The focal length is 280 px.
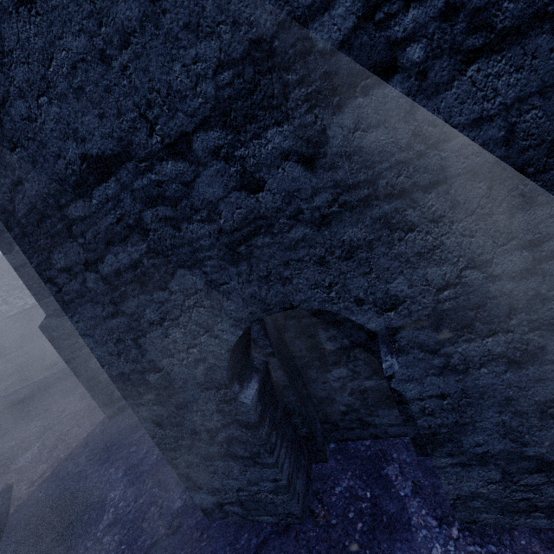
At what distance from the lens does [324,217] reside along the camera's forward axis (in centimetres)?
145

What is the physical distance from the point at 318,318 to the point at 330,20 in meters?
2.01

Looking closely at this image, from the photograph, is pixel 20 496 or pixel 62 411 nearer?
pixel 20 496

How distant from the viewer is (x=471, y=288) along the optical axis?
140 centimetres

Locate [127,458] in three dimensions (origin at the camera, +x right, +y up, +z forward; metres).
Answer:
(-2.29, -2.78, 4.25)

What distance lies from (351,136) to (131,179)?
1.27 m

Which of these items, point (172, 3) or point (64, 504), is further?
point (64, 504)

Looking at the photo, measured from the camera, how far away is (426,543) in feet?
6.54

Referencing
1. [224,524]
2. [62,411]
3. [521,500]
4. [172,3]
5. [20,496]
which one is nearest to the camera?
[172,3]

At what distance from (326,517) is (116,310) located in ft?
8.13

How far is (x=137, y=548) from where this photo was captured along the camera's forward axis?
285 cm

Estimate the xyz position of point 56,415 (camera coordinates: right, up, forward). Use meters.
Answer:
(-5.51, -3.48, 6.93)

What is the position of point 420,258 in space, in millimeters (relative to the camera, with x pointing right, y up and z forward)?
(729, 95, 1409)

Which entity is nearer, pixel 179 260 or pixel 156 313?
pixel 179 260

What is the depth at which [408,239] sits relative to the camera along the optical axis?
1.39m

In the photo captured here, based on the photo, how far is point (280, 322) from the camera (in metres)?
2.65

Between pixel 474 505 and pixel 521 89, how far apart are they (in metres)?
2.48

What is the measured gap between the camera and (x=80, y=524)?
327 centimetres

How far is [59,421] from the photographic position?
21.6 ft

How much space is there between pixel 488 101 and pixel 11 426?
11.4m

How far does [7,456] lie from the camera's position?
5.98m

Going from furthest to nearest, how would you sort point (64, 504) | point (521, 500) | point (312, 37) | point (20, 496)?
point (20, 496) → point (64, 504) → point (521, 500) → point (312, 37)

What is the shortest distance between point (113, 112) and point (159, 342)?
1.49 m
